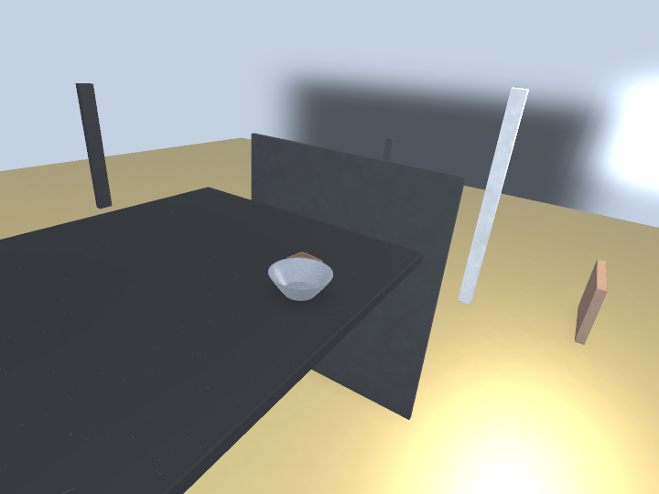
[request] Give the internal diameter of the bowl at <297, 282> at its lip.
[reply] 0.129 m
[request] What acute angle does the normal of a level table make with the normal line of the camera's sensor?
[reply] 65 degrees
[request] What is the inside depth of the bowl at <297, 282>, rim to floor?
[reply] 0.043 m
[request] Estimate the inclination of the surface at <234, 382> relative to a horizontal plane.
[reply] 0 degrees
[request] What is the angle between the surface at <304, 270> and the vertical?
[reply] 35 degrees
